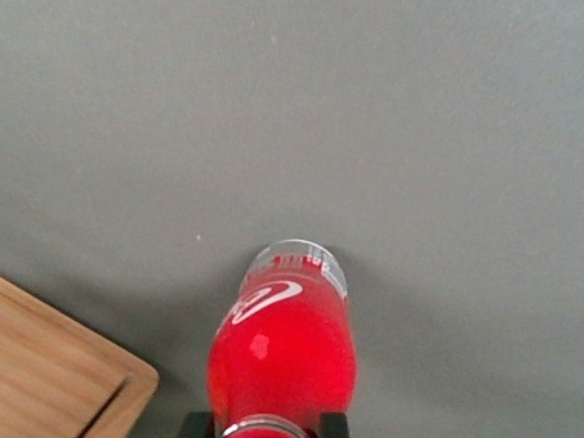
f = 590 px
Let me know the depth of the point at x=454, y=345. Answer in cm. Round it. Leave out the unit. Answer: 33
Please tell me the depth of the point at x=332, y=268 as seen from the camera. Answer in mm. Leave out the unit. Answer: 285
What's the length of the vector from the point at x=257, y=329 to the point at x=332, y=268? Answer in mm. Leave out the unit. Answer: 100
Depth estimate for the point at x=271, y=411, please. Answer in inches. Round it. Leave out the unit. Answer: 6
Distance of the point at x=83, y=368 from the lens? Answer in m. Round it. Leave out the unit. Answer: 0.30
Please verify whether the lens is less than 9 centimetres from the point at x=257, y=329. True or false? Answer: false
